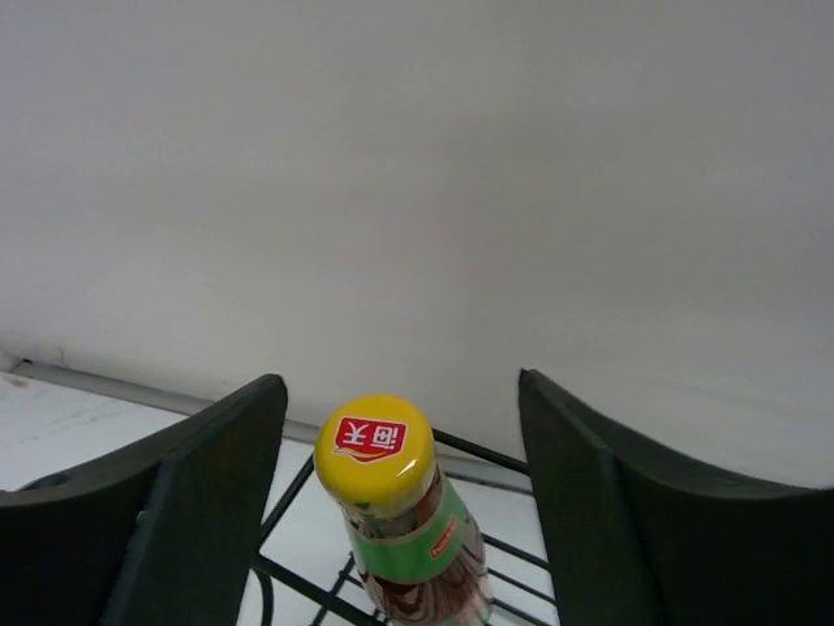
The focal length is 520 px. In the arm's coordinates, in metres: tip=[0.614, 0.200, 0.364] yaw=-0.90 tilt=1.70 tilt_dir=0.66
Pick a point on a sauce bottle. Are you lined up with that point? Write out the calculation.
Sauce bottle: at (391, 522)
Spot straight below the gripper: (403, 389)
Error right in the image ≈ -0.005 m
Error up in the image ≈ -0.029 m
Image right, in the arm's axes = (cos(yaw), sin(yaw)) = (cos(-0.90), sin(-0.90)) = (0.622, -0.783)
Image up, in the arm's axes = (-sin(yaw), cos(yaw)) = (0.783, 0.622)
Move = error right × image right + error up × image up = -0.005 × (0.622, -0.783) + (-0.029) × (0.783, 0.622) = (-0.026, -0.014) m
Goal = tip + move = (0.614, 0.200) + (-0.026, -0.014) = (0.588, 0.186) m
Length of the move = √((-0.026)² + (-0.014)²) = 0.030 m
Lined up (within 0.02 m)? 0.030 ≥ 0.02, so no
